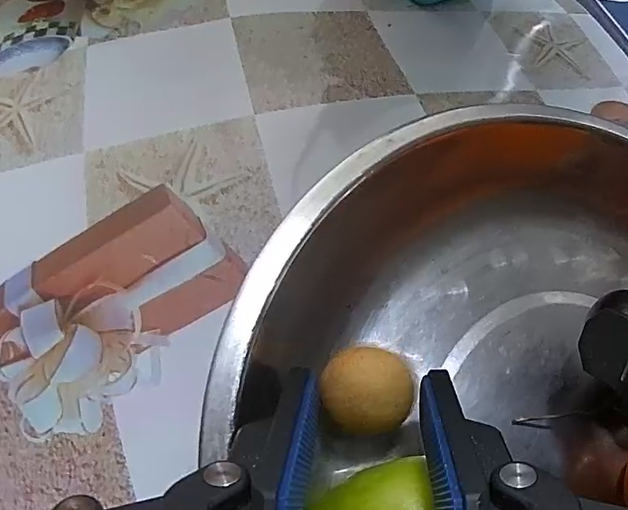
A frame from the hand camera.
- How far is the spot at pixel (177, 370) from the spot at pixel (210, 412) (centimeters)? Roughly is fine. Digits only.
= 4
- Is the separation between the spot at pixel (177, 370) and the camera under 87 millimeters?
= No.
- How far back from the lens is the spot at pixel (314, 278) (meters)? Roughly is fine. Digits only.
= 0.13
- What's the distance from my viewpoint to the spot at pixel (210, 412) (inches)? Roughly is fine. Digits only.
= 4
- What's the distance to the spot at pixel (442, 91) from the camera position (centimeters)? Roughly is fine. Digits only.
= 20
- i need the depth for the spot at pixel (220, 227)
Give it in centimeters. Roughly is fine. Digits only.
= 16
